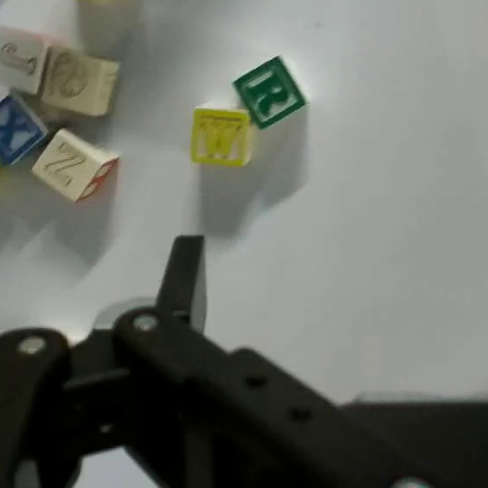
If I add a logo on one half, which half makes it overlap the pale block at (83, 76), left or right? left
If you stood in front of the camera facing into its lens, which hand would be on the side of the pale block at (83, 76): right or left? right
